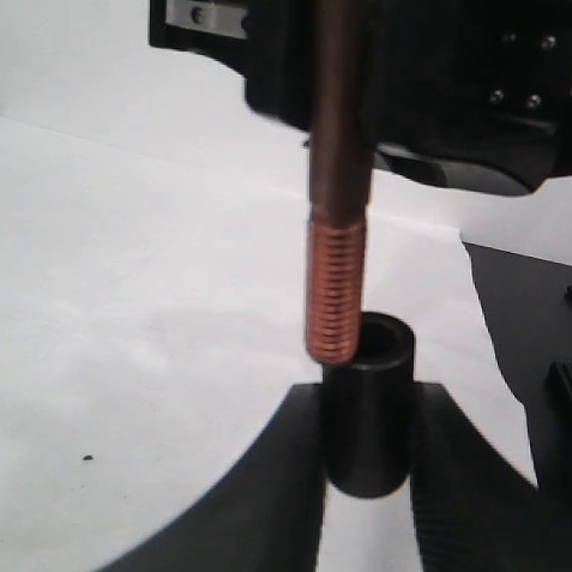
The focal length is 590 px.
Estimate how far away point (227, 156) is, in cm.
68.6
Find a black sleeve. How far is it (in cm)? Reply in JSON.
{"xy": [367, 396], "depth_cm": 10.4}
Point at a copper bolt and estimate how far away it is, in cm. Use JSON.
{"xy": [335, 215], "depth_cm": 8.5}
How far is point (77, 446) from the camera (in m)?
0.288
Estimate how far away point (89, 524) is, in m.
0.251
